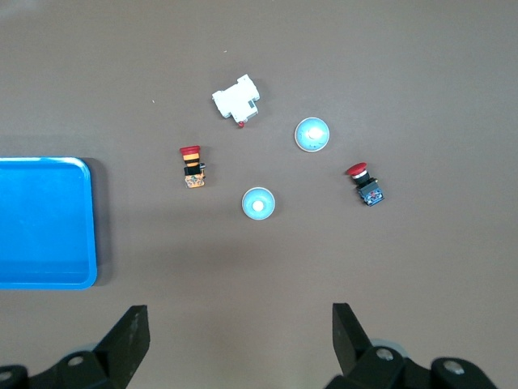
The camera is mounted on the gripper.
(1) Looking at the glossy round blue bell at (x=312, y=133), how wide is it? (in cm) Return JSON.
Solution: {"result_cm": 6.2}
